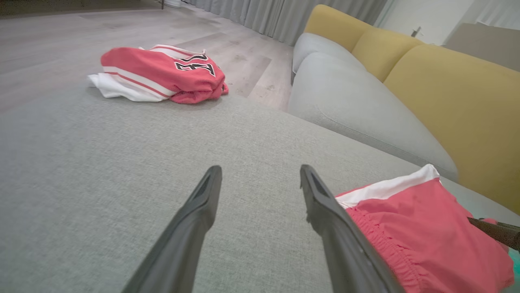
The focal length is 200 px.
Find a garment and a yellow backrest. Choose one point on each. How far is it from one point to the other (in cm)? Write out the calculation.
Garment: at (159, 73), depth ~ 28.5 cm
Yellow backrest: at (457, 90), depth ~ 82.7 cm
Offset in the image plane ~ 101.9 cm
Depth offset = 82.7 - 28.5 = 54.2 cm
Distance = sqrt(offset in the image plane**2 + depth offset**2) = sqrt(101.9**2 + 54.2**2) = 115.4 cm
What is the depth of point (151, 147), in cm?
23.0
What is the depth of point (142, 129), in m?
0.25
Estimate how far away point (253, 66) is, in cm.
183.4
